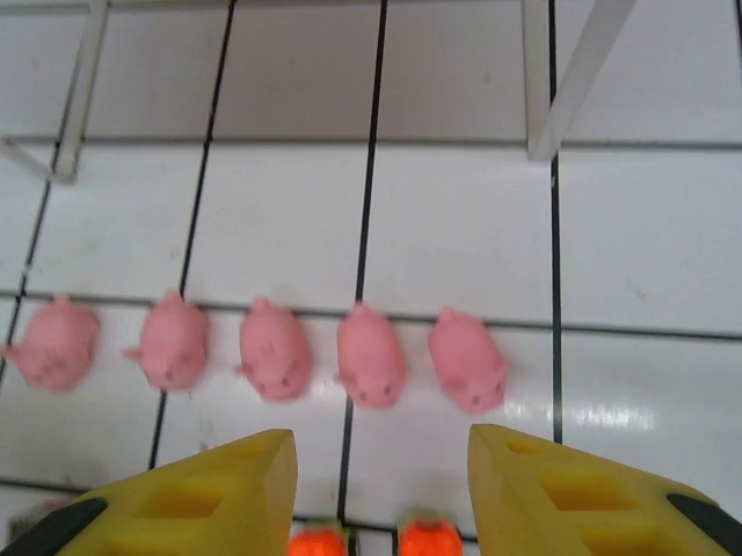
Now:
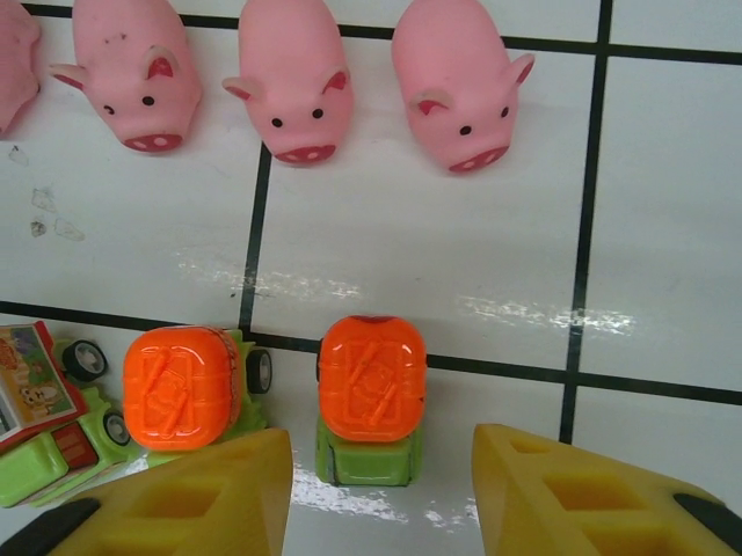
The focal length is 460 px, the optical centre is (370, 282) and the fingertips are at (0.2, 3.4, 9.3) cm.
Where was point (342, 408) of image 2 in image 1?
out of view
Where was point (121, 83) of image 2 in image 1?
[271, 375]
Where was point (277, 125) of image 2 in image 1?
[363, 396]
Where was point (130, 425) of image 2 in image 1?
out of view
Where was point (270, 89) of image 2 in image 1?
[359, 379]
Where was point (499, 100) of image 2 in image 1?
[494, 383]
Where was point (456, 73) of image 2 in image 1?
[468, 369]
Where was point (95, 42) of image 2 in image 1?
[255, 351]
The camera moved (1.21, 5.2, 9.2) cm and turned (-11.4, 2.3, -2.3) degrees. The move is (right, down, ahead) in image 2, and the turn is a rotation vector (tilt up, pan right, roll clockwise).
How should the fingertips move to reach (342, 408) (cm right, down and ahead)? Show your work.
Same point in image 1: out of view, so can't triangulate
Depth ≈ 10.4 cm
Right of the camera = (x - centre x) × depth / focal length = (342 - 370) × 10.4 / 460 = -0.6 cm
Down from the camera = (y - centre y) × depth / focal length = (408 - 282) × 10.4 / 460 = 2.8 cm
Offset = (right, down, depth) - fingertips = (-0.6, 2.8, 10.4) - (0.2, 3.4, 9.3) = (-0.8, -0.6, 1.1) cm
Between the fingers? maybe
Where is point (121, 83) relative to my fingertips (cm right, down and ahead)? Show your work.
Same point in image 1: (271, 375)
Lens distortion: small
With the camera's turn undone = (271, 375) rotated by (11.4, -2.3, 2.3) degrees = (252, 278)
Disparity in y = 278 - 83 = 195 px
Pixels from centre = 278 - 282 = -4 px
Depth = (focal length × move down - pixels from centre × move ahead) / disparity = (460 × 5.2 - (-4) × 9.2) / 195 = (2392 - (-36.8)) / 195 = 2428.8 / 195 = 12.5 cm
Right of the camera ≈ -6.9 cm
Down from the camera ≈ -5.5 cm
Offset = (right, down, depth) - fingertips = (-6.9, -5.5, 12.5) - (0.2, 3.4, 9.3) = (-7.1, -8.9, 3.2) cm
Between the fingers? no
